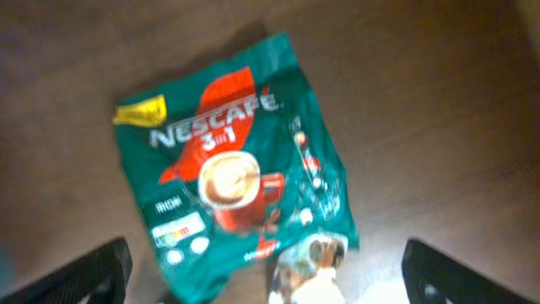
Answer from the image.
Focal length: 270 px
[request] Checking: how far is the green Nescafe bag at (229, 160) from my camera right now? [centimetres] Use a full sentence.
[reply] Looking through the camera, the green Nescafe bag at (229, 160) is about 24.7 centimeters away.
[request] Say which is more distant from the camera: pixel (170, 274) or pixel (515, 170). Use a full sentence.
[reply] When pixel (170, 274) and pixel (515, 170) are compared by camera distance, the farther is pixel (515, 170).
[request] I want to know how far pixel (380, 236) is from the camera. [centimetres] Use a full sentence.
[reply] The range from the camera to pixel (380, 236) is 31.9 centimeters.
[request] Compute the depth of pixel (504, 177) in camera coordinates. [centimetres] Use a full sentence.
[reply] Along the camera's viewing axis, pixel (504, 177) is 32.0 centimeters out.
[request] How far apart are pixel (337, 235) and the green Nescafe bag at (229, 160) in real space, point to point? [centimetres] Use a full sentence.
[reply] From pixel (337, 235) to the green Nescafe bag at (229, 160) it is 13.4 centimeters.
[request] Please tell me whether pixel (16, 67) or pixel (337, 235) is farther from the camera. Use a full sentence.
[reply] Checking pixel (16, 67) against pixel (337, 235), the farther from the camera turns out to be pixel (16, 67).
